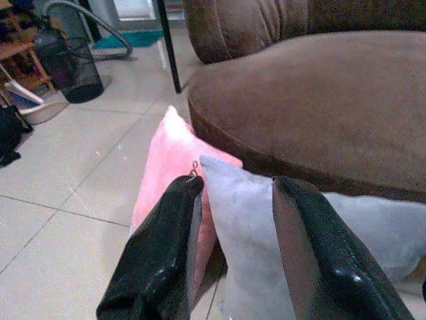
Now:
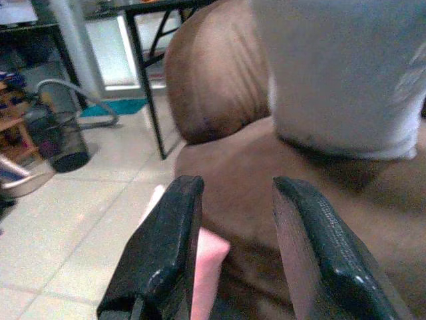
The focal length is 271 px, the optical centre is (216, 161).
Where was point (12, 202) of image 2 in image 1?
[28, 129]
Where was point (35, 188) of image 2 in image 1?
[50, 117]
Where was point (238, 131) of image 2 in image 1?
[261, 50]
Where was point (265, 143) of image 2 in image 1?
[291, 59]
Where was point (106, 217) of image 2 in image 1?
[120, 146]
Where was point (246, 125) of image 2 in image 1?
[270, 45]
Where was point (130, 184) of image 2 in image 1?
[143, 116]
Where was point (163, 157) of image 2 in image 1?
[178, 91]
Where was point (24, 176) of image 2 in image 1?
[39, 103]
